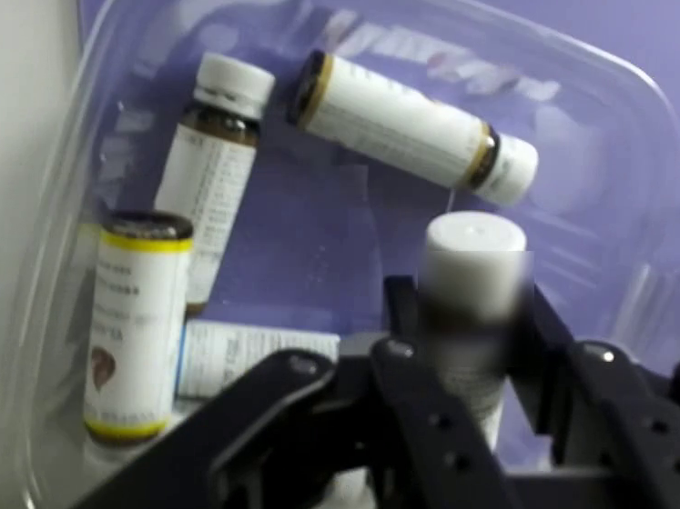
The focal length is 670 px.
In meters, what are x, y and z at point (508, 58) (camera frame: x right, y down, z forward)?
(0.056, -0.065, 0.221)

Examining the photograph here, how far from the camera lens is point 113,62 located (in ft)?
0.658

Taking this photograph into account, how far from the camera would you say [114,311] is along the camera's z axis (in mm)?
177

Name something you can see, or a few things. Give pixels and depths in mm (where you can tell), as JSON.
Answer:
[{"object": "yellow-banded bottle", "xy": [136, 337], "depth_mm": 179}, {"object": "clear container", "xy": [63, 150]}, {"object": "white-capped bottle", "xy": [477, 235], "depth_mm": 157}]

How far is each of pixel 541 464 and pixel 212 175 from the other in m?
0.173

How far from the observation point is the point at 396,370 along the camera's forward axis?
4.75 inches

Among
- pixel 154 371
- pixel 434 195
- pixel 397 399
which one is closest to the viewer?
pixel 397 399

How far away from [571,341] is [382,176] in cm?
10.4

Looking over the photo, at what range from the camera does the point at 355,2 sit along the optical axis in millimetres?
208

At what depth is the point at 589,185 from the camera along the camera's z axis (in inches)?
9.37

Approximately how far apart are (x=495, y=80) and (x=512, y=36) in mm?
15

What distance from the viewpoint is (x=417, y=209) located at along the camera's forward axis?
22.9 cm

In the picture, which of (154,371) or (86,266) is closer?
(154,371)

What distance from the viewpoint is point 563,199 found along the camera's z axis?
0.237m

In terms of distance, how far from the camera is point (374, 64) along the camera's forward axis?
0.212 m

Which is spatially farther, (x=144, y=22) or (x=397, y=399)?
(x=144, y=22)

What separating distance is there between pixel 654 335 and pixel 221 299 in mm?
166

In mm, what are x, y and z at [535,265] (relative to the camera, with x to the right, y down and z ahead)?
(71, 4, 242)
